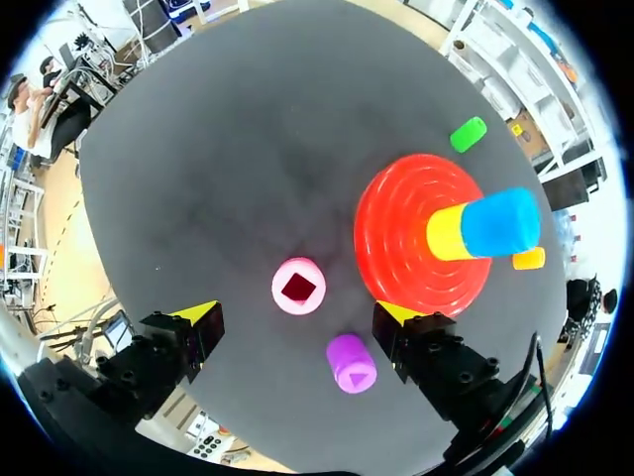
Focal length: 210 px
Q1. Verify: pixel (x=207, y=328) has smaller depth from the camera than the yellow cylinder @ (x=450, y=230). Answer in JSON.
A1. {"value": true}

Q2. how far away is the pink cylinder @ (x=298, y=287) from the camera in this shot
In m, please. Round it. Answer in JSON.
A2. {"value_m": 0.13}

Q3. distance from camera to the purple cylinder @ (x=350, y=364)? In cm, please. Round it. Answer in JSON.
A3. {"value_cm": 12}

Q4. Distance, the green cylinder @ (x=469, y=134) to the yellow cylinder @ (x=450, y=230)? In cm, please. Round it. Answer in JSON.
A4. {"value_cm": 15}

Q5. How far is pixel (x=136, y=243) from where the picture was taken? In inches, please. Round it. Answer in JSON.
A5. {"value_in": 7}

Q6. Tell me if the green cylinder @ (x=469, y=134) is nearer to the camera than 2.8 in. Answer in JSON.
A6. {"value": false}

